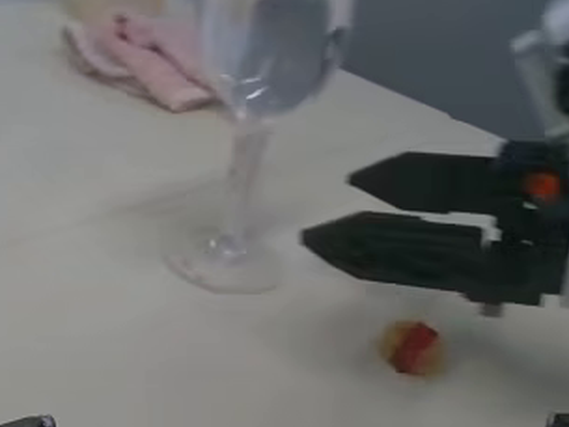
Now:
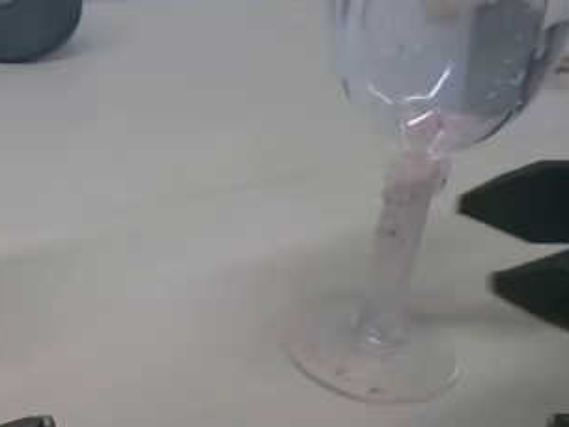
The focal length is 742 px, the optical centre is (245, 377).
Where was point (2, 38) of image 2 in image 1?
out of view
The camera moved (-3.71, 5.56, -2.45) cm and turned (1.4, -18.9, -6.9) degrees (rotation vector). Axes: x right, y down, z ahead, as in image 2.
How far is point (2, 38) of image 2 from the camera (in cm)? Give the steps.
In image 1: out of view, so can't triangulate
Estimated depth ≈ 48.6 cm
